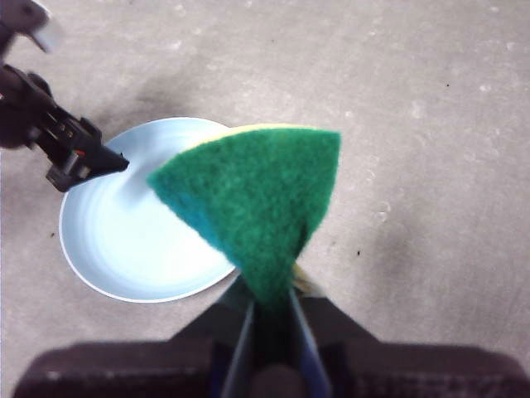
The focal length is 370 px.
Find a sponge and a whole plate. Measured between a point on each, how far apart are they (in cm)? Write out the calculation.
Sponge: pixel (251, 188), depth ≈ 9.7 cm
Whole plate: pixel (127, 246), depth ≈ 35.4 cm
Gap across the image ≈ 13.9 cm
Depth gap = 35.4 - 9.7 = 25.7 cm
Distance = √(gap across the image² + depth gap²) = √(13.9² + 25.7²) = 29.2 cm
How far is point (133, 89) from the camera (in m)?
0.462
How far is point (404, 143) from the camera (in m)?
0.398
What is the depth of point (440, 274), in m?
0.329
